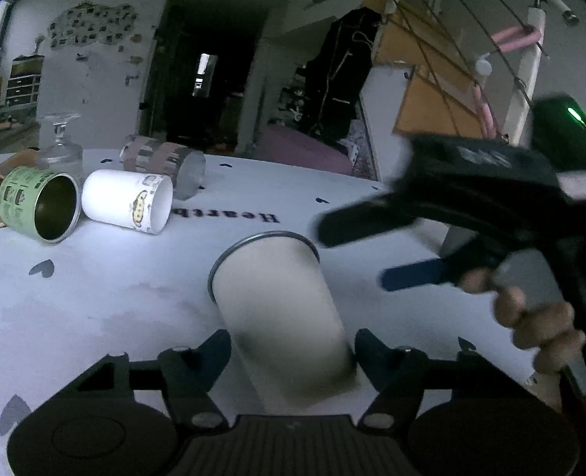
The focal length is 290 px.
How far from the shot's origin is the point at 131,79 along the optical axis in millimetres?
1958

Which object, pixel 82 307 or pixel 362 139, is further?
pixel 362 139

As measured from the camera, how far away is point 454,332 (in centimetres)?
26.0

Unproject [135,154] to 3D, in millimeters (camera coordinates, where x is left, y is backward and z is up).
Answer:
(207, -335, 115)

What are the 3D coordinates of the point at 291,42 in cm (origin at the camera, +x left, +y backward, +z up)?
(0.9, -192.5, 155.2)

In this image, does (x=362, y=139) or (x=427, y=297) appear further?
(x=362, y=139)

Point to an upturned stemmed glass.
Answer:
[60, 147]

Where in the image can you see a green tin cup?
(40, 206)

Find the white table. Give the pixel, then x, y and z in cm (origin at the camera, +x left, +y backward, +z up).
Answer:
(118, 295), at (13.3, -19.0, -4.1)

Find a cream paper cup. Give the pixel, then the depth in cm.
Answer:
(282, 311), 13.3 cm

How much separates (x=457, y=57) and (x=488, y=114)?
0.726 metres

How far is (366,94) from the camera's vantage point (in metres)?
0.948

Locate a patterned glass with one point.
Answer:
(163,165)

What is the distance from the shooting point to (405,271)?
0.211 m

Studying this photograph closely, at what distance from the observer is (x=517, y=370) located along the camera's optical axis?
223mm

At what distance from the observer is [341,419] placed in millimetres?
56

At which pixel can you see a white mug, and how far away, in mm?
(128, 204), 244 mm

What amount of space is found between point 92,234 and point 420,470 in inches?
12.46

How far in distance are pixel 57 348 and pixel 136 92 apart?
8.613ft

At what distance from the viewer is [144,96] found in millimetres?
2185

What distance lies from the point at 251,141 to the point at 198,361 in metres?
2.675

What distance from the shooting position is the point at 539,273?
103 mm
